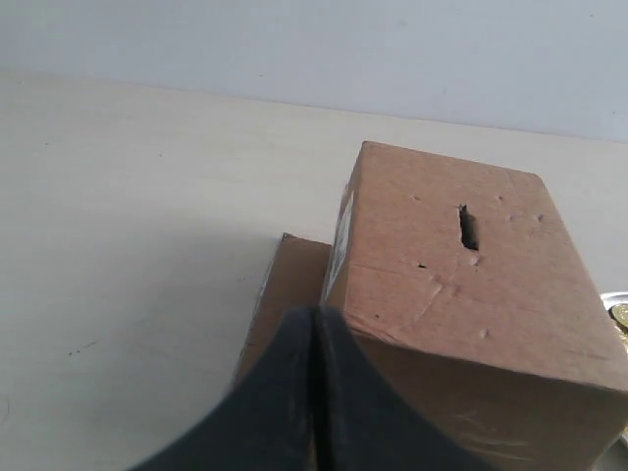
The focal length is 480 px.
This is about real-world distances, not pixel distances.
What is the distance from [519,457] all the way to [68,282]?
30.9cm

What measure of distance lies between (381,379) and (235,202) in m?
0.390

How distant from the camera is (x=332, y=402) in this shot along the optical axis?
76 millimetres

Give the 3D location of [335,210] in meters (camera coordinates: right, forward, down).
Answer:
(0.023, 0.476, -0.003)

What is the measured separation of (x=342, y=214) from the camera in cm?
34.2

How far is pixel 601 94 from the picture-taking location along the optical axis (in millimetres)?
675

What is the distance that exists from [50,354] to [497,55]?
1.978 feet

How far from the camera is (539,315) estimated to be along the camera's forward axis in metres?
0.237

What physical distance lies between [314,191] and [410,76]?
0.260m

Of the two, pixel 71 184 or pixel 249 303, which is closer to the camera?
pixel 249 303

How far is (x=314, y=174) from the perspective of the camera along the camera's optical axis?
52.6cm

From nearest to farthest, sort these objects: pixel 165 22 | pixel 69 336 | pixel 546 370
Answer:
pixel 546 370
pixel 69 336
pixel 165 22

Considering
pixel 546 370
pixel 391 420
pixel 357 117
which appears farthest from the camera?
pixel 357 117

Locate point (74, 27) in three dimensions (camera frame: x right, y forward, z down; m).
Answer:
(-0.292, 0.600, -0.229)

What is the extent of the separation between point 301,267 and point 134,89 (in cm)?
38.4

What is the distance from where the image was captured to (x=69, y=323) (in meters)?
0.325

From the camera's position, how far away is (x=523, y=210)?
1.035ft

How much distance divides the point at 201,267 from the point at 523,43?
0.509 metres

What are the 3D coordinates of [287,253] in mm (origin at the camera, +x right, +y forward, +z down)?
(-21, 408, 34)

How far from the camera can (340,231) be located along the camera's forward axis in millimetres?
324

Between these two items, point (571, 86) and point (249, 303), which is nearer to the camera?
point (249, 303)

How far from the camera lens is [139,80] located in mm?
645

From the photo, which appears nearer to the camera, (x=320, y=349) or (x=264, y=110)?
(x=320, y=349)
